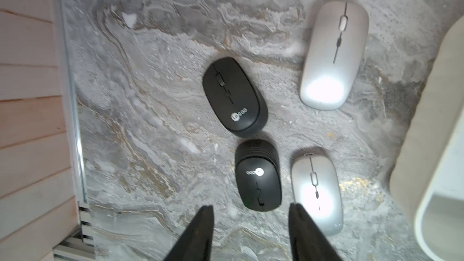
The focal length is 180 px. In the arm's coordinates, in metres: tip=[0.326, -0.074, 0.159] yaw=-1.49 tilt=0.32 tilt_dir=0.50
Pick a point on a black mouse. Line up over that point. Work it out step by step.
Black mouse: at (237, 101)
Going straight down, the gripper lands at: (265, 129)
Error right in the image ≈ -0.032 m
Error up in the image ≈ 0.038 m
Image right, in the arm's axes = (cos(yaw), sin(yaw)) = (cos(-1.49), sin(-1.49)) = (0.081, -0.997)
Image up, in the arm's axes = (-sin(yaw), cos(yaw)) = (0.997, 0.081)
Move = error right × image right + error up × image up = -0.032 × (0.081, -0.997) + 0.038 × (0.997, 0.081) = (0.035, 0.035) m
Target = tip + move = (0.326, -0.074) + (0.035, 0.035) = (0.361, -0.039) m
Length of the move = √(0.035² + 0.035²) = 0.049 m
Already lined up (within 0.02 m)? 0.049 ≥ 0.02, so no
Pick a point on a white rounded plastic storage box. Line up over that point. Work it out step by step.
White rounded plastic storage box: at (451, 174)
Going straight down, the gripper lands at: (265, 129)
Error right in the image ≈ 0.219 m
Error up in the image ≈ -0.041 m
Image right, in the arm's axes = (cos(yaw), sin(yaw)) = (cos(-1.49), sin(-1.49)) = (0.081, -0.997)
Image up, in the arm's axes = (-sin(yaw), cos(yaw)) = (0.997, 0.081)
Move = error right × image right + error up × image up = 0.219 × (0.081, -0.997) + (-0.041) × (0.997, 0.081) = (-0.023, -0.222) m
Target = tip + move = (0.326, -0.074) + (-0.023, -0.222) = (0.303, -0.296) m
Length of the move = √((-0.023)² + (-0.222)²) = 0.223 m
Already lined up (within 0.02 m)? 0.223 ≥ 0.02, so no
